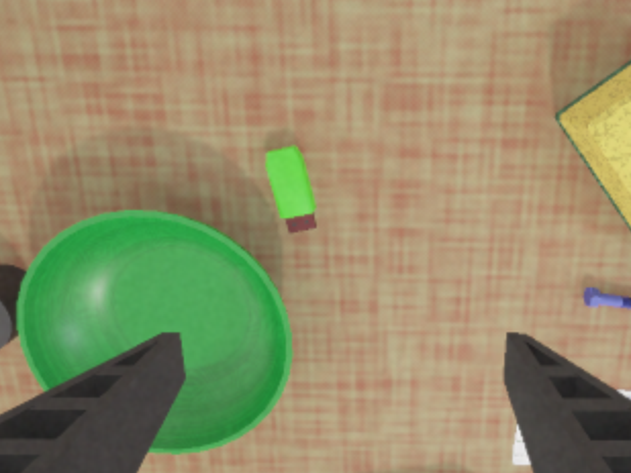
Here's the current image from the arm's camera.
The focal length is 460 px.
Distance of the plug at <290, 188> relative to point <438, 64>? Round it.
about 4 inches
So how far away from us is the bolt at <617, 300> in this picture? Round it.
about 9 inches
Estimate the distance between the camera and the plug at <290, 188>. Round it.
about 9 inches
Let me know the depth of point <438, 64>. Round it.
about 8 inches
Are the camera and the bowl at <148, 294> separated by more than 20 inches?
no
